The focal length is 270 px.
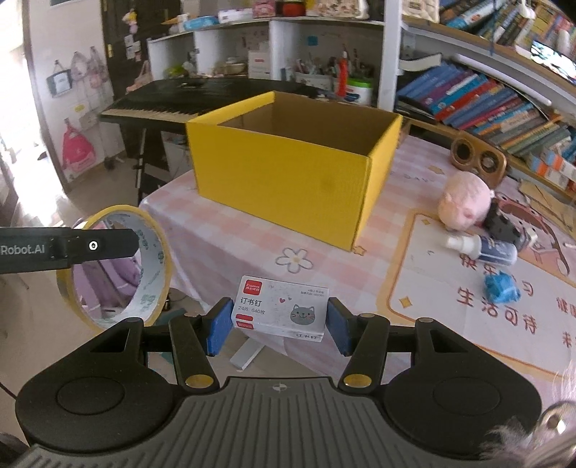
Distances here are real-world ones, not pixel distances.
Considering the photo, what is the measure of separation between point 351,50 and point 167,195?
0.837 m

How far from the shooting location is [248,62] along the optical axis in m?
0.869

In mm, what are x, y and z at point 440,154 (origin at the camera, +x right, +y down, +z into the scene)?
(385, -202, 534)

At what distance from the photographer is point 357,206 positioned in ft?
0.850

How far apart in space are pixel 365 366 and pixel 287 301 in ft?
0.250

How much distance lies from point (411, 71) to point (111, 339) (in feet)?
2.839

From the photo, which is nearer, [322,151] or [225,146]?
[322,151]

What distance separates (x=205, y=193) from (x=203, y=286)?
0.488ft

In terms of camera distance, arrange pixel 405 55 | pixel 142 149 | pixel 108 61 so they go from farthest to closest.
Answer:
pixel 108 61
pixel 142 149
pixel 405 55

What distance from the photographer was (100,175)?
6.604ft

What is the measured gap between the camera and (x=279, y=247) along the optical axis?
0.309 m

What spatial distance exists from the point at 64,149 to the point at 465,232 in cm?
261.9

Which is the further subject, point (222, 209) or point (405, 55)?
point (405, 55)

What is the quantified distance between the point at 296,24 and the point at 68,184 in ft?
7.435

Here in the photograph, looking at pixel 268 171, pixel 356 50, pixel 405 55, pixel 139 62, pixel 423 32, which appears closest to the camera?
pixel 268 171

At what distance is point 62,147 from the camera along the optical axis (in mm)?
1668

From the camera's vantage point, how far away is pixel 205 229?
0.334 meters

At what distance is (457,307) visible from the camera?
9.36 inches

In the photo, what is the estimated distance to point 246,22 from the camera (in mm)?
720

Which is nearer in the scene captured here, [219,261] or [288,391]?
[288,391]

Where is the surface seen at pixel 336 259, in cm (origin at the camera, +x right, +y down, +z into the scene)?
(6.4, 2.2, 29.4)

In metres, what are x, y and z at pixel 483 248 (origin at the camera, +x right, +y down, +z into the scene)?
(0.257, 0.011, 0.265)

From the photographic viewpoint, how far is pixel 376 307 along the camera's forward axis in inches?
9.69
